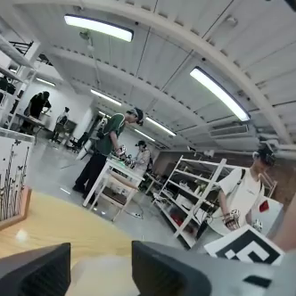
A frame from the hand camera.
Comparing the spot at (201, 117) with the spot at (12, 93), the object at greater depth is the spot at (201, 117).
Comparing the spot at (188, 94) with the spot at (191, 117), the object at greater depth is the spot at (191, 117).
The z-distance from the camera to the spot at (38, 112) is three hundred two centimetres.
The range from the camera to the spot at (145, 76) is three hundred thirty-one centimetres.
